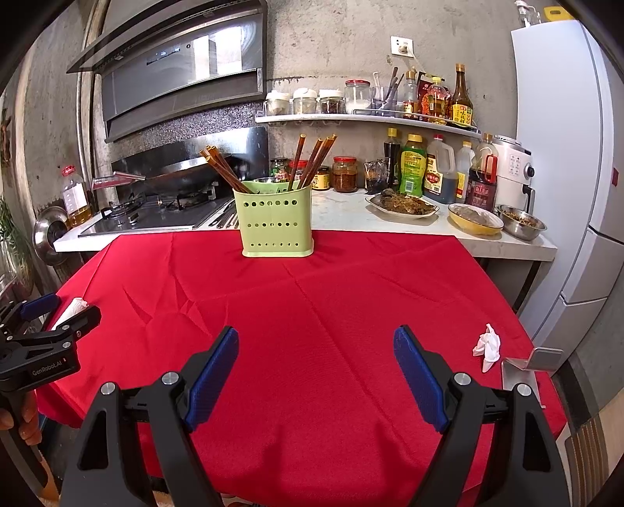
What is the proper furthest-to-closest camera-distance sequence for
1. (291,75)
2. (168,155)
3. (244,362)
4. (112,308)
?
(168,155) → (291,75) → (112,308) → (244,362)

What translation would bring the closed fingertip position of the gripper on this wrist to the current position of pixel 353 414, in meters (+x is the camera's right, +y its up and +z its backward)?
(0.037, -0.111, -0.077)

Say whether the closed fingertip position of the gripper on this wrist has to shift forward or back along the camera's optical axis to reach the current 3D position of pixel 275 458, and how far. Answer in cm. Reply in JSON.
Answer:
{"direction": "forward", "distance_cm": 3.7}

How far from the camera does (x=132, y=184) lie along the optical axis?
95.8 centimetres

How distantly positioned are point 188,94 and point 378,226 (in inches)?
36.07

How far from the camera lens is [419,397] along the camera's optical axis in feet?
0.249

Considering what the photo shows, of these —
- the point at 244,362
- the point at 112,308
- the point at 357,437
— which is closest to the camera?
the point at 357,437

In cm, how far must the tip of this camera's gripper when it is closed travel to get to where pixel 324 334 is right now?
17.8

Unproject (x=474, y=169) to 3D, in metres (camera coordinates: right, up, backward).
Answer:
(0.549, 0.335, -0.646)

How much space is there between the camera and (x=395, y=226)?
59.4cm

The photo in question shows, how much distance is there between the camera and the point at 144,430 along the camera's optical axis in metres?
0.164

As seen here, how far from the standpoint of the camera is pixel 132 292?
1.189ft

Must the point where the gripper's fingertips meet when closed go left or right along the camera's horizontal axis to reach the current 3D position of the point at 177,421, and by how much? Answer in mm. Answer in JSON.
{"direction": "left", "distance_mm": 41}

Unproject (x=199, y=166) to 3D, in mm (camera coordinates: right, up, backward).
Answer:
(-351, 304, -627)

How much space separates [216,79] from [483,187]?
1.059 m

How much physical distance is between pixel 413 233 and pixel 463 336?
33.3cm

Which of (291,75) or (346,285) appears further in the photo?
(291,75)

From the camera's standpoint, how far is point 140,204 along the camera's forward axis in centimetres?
85.8

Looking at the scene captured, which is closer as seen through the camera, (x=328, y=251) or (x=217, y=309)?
(x=217, y=309)

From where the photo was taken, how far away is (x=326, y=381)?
0.240 meters

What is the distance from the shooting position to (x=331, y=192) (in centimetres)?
87.2

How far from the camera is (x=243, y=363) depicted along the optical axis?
0.258m

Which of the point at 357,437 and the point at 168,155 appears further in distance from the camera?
the point at 168,155

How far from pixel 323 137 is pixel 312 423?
898 mm

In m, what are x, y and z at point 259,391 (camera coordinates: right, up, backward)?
(-0.059, -0.134, -0.228)

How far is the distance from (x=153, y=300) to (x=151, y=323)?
0.062 meters

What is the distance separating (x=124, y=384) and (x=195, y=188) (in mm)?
663
